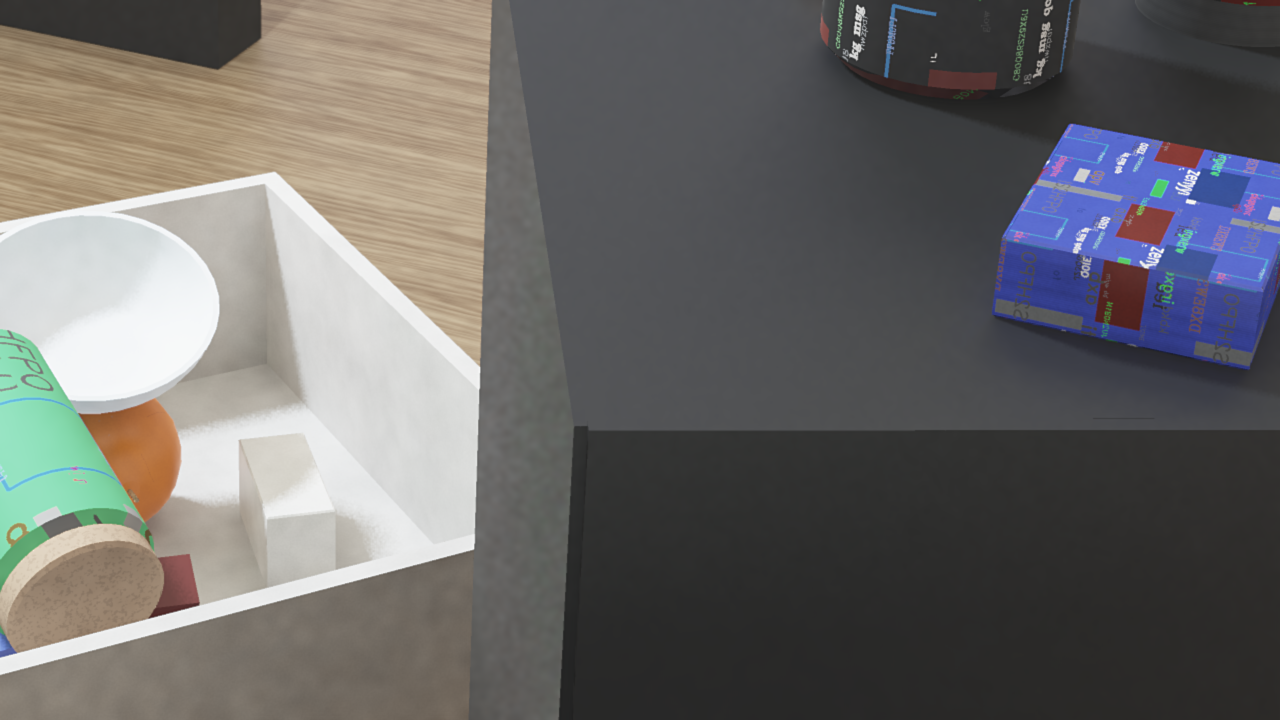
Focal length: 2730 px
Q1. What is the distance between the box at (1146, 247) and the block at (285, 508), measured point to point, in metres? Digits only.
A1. 0.73

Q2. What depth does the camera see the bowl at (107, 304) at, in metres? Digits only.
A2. 1.43

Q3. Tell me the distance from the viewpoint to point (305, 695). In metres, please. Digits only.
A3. 1.21

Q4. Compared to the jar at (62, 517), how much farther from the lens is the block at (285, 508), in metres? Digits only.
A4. 0.21

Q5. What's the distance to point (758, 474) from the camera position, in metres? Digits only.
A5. 0.69

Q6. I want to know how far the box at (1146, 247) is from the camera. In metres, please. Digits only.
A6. 0.73

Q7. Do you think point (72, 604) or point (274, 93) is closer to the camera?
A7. point (72, 604)

